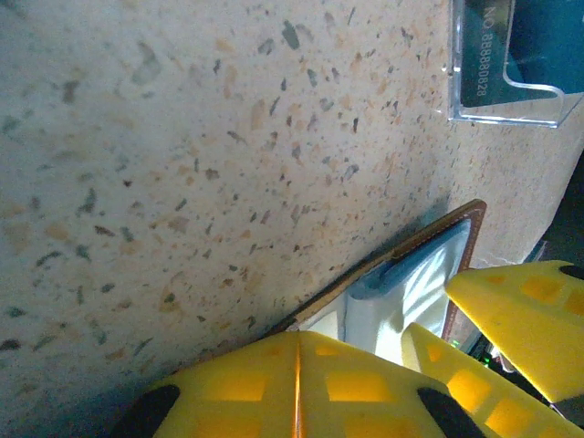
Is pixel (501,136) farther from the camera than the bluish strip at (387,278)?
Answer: yes
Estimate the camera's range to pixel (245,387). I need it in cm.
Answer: 7.0 cm
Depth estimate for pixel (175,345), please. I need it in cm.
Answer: 6.9 cm
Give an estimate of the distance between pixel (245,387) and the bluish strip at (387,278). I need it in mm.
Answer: 60 mm
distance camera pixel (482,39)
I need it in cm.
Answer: 10.1 cm
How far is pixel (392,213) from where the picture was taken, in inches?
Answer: 4.6 in
